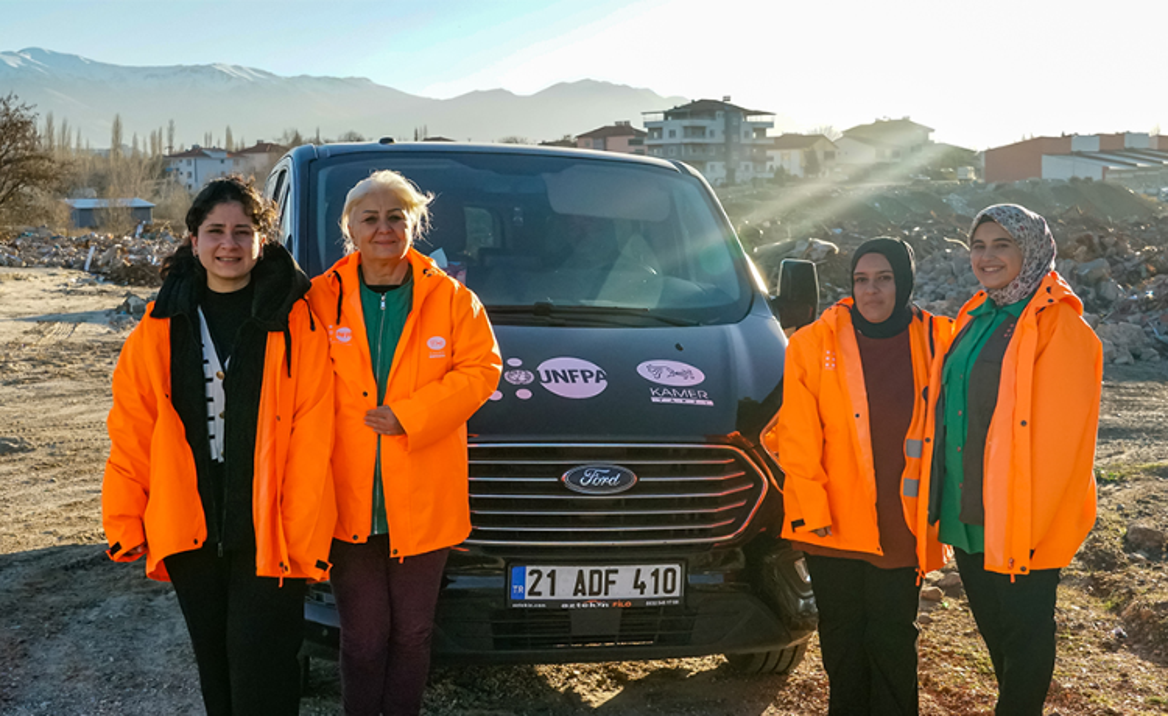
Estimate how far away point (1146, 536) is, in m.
5.512
